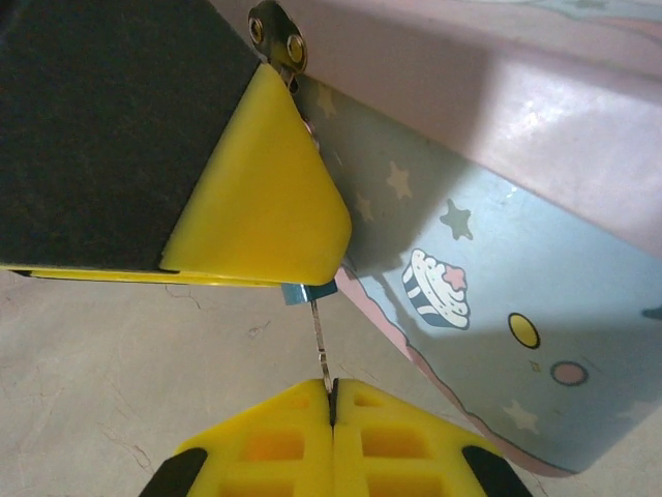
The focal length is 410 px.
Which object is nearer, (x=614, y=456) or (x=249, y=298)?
(x=614, y=456)

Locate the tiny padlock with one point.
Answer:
(299, 294)

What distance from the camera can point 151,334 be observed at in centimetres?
20.7

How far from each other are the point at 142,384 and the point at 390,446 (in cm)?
15.8

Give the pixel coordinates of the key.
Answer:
[320, 342]

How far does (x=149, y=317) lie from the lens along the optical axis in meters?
0.213

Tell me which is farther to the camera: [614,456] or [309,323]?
[309,323]

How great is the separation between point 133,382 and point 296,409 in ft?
0.497

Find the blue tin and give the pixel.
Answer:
(486, 299)

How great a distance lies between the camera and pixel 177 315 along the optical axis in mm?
207

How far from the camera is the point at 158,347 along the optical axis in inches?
7.91

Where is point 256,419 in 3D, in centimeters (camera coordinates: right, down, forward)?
(-1.3, 3.1, 7.3)

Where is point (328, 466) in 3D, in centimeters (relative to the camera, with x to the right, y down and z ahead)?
(0.0, 3.2, 6.0)

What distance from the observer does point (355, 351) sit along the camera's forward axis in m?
0.162

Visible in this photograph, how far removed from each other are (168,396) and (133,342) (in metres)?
0.041

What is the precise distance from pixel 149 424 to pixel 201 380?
0.099ft

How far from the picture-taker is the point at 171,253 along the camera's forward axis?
60 millimetres

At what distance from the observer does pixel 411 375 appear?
0.149 meters

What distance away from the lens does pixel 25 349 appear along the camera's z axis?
237 mm

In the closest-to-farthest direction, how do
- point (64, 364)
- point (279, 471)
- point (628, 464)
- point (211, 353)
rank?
point (279, 471) → point (628, 464) → point (211, 353) → point (64, 364)
